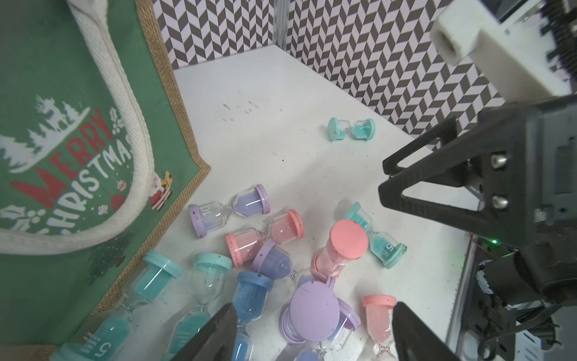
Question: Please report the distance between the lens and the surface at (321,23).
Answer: ~613 millimeters

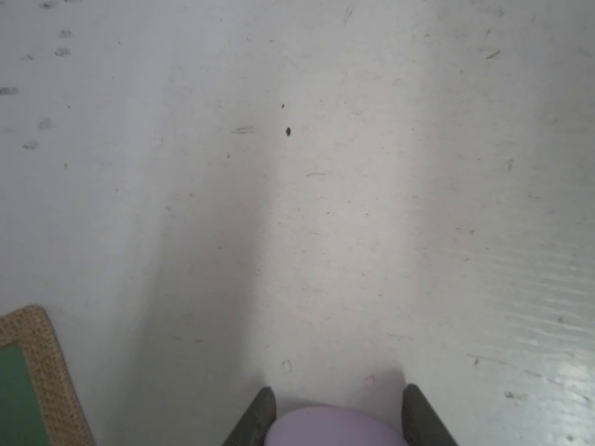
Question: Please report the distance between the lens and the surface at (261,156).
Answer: ~129 millimeters

